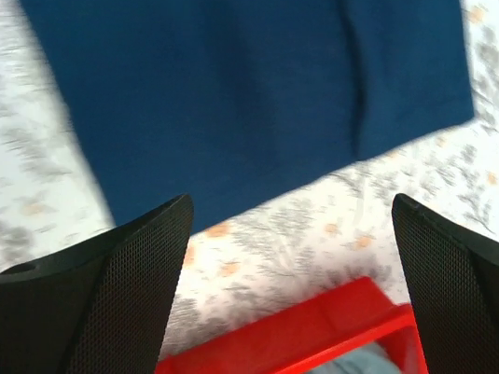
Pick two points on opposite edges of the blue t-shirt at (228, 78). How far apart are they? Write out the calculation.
Physical size ≈ 33.0 cm
Opposite edges: (56, 78), (467, 78)
Size in pixels = 467 − 56 = 411 px
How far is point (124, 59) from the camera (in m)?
0.246
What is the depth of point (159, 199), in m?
0.284
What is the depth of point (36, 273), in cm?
6.9
